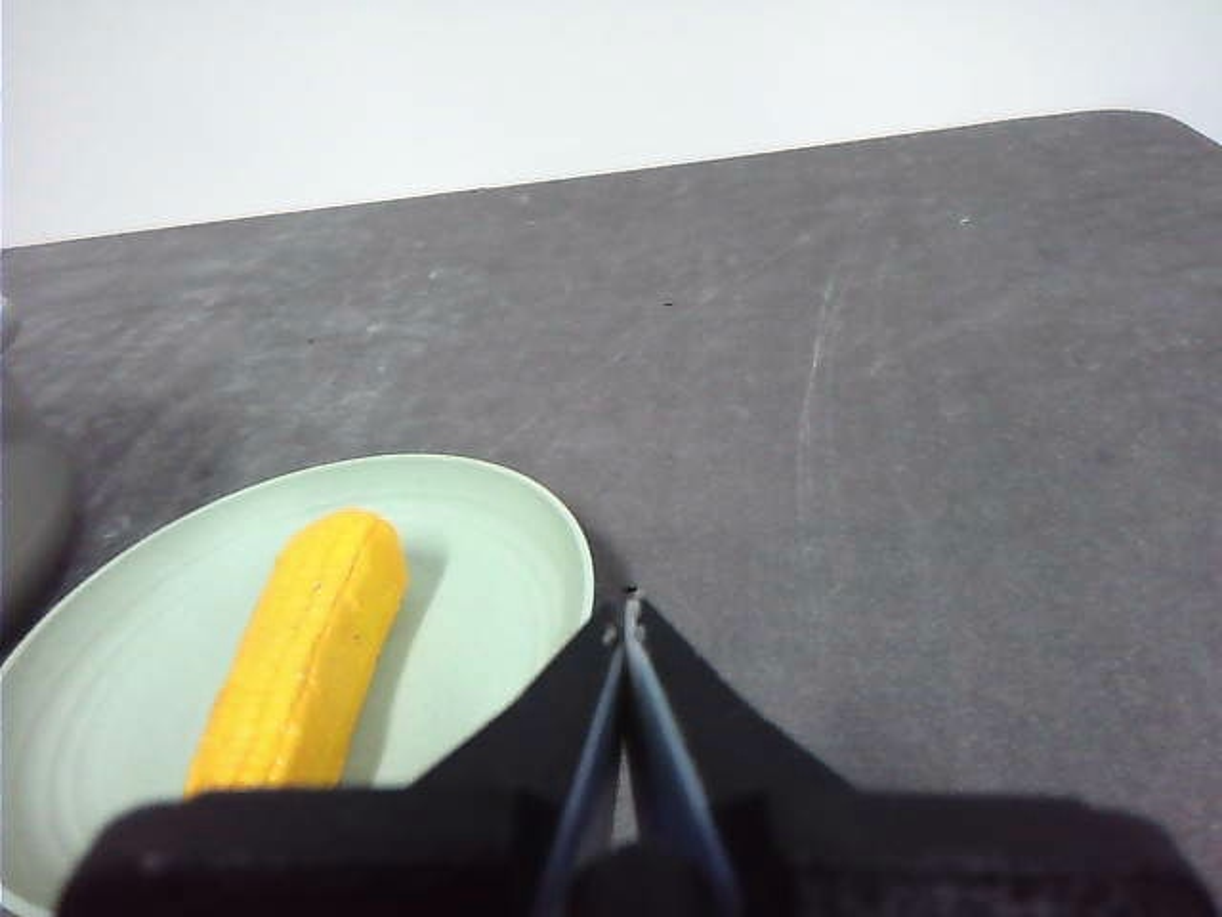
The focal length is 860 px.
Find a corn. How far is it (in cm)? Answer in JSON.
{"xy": [308, 652], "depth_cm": 25.6}
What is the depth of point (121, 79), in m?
0.744
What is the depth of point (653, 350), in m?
0.468
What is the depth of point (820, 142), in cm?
73.1
